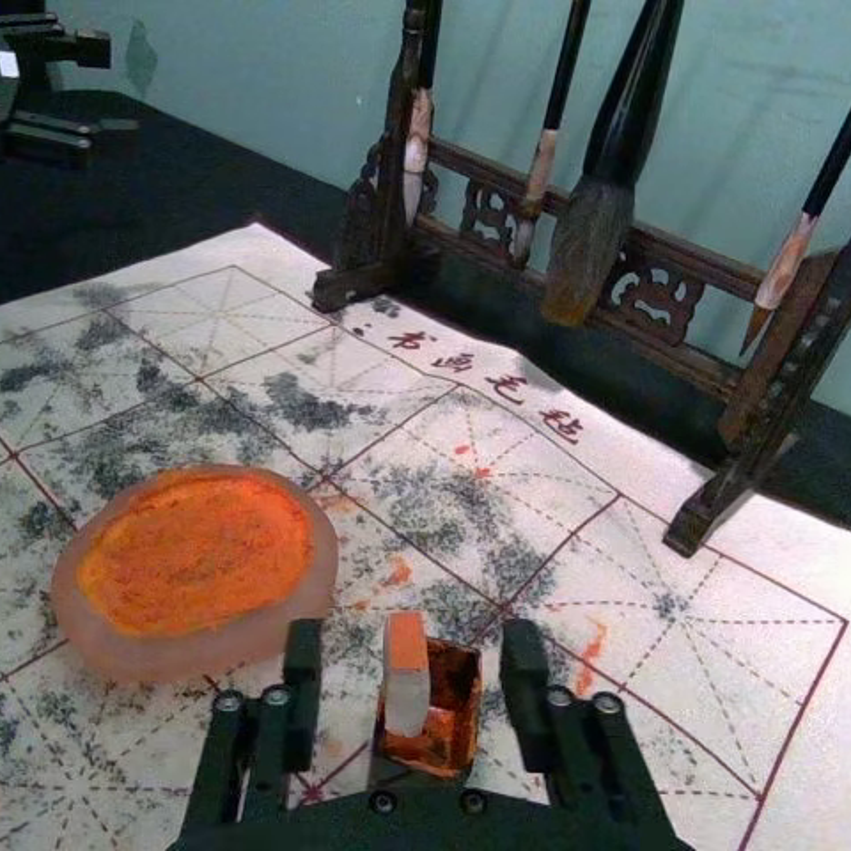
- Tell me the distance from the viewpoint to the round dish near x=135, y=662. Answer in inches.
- 9.1 in
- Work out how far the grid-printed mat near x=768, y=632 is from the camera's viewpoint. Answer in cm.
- 27.0 cm
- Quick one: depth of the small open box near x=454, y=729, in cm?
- 20.9 cm
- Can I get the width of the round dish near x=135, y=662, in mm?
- 103 mm
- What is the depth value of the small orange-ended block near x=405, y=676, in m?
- 0.147 m
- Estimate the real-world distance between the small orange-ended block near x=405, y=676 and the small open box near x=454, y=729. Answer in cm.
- 7.5 cm
